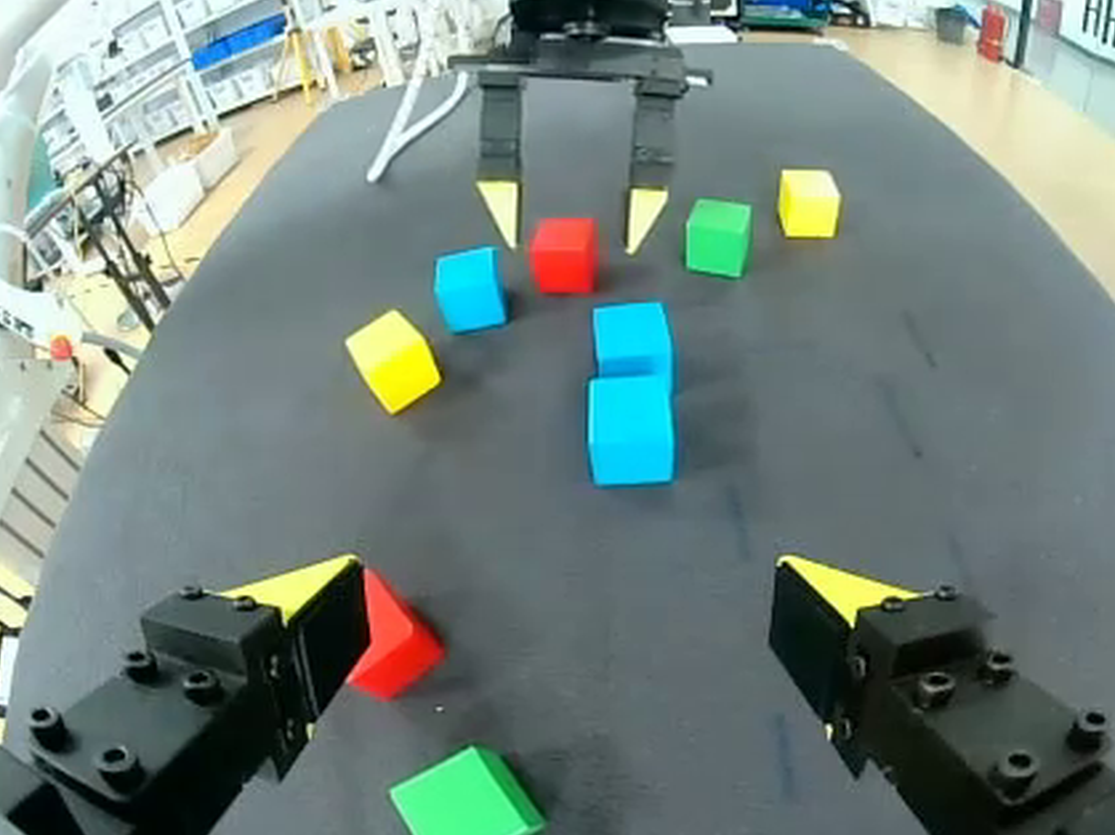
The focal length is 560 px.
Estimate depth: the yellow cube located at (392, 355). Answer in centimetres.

23.9

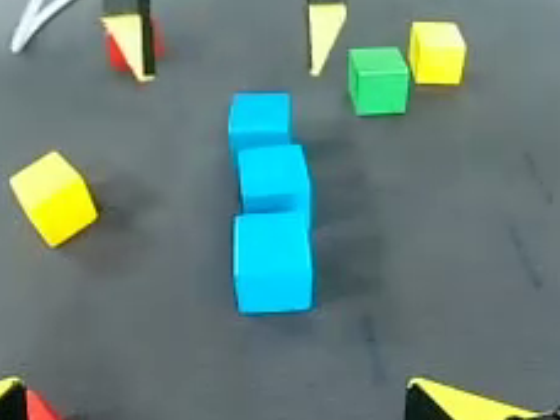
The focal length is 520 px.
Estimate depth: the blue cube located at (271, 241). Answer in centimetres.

20.3

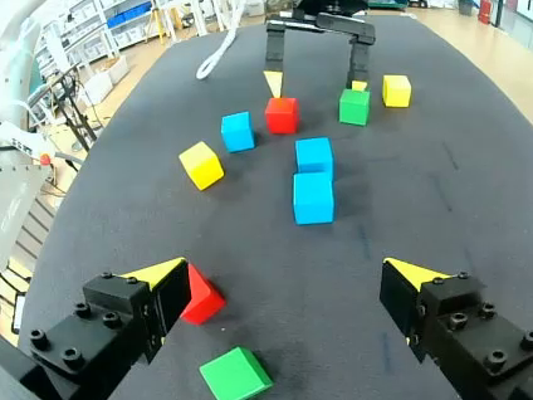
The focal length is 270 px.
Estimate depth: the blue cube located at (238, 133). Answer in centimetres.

27.2

